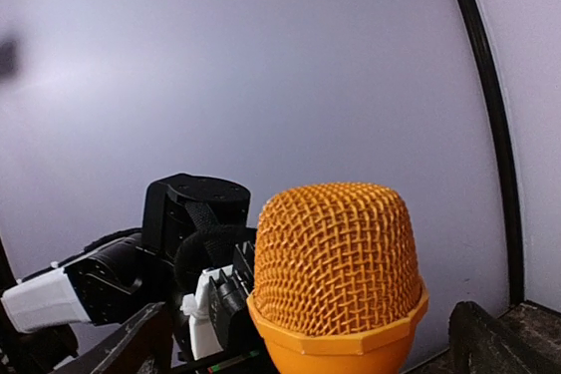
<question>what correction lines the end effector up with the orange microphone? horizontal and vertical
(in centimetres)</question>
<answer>right by 0.7 centimetres / up by 2.4 centimetres</answer>
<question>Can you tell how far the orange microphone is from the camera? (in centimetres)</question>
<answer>approximately 7.5 centimetres</answer>
